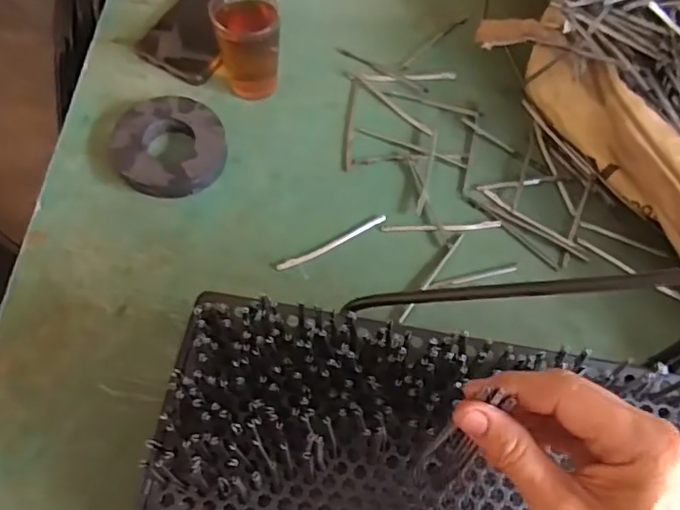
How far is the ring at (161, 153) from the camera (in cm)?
51.1
